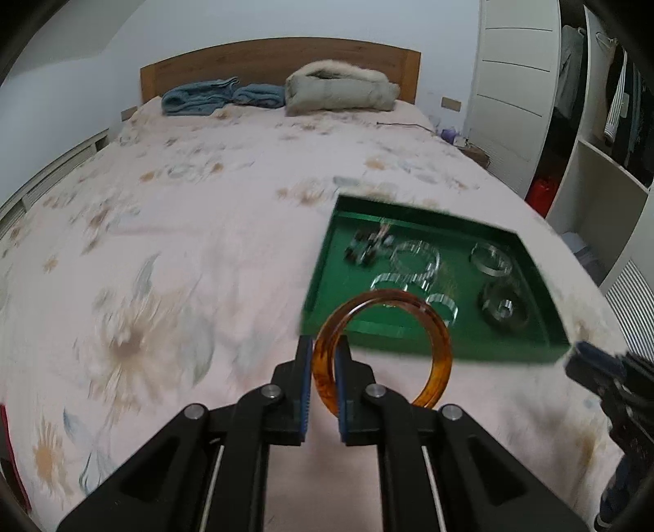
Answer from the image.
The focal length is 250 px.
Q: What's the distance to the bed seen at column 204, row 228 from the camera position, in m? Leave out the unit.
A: 0.320
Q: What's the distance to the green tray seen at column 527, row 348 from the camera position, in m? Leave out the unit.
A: 0.178
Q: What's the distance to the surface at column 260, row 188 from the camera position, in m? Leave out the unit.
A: 0.413
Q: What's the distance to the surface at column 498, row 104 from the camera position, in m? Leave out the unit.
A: 1.032
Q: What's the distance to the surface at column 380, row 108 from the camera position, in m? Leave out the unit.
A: 0.977
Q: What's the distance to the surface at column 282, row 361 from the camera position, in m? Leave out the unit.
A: 0.196
